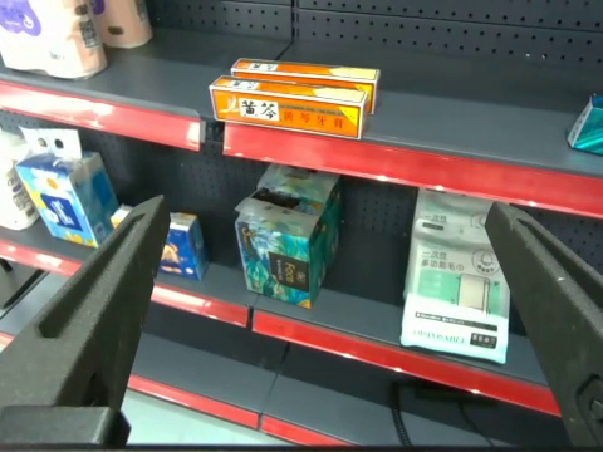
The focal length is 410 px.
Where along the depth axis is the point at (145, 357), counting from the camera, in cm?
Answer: 105.5 cm
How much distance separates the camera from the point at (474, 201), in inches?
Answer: 31.1 in
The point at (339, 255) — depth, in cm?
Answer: 86.5 cm
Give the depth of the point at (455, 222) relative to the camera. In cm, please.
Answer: 77.2 cm
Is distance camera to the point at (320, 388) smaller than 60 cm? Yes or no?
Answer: no
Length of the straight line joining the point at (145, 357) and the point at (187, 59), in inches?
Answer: 30.1 in
